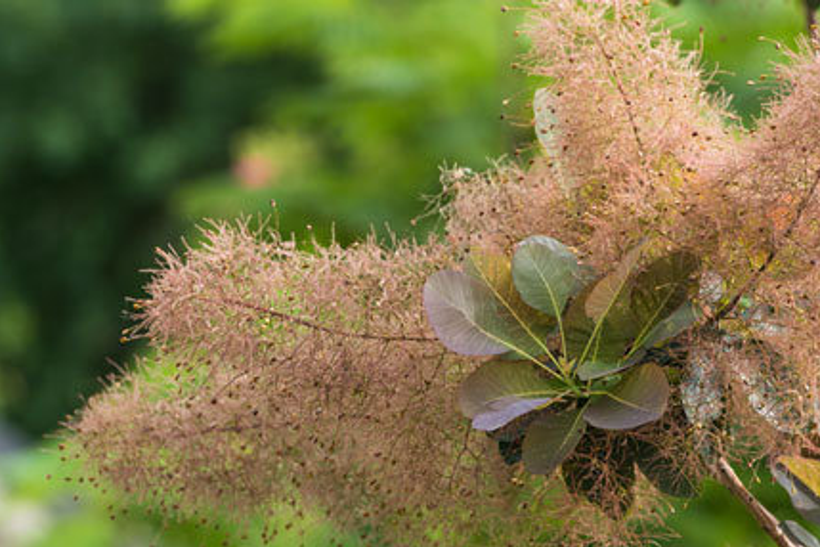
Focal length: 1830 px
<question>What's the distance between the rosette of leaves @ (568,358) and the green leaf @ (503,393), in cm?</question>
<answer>3.6 centimetres</answer>
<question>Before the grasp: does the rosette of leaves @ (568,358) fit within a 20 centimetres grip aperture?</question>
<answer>Yep</answer>
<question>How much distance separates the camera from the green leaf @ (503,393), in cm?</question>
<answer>79.7 centimetres</answer>
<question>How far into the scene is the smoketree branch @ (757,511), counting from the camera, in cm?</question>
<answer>84.6 centimetres</answer>
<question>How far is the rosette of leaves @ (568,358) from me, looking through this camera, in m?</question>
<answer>0.813 metres</answer>
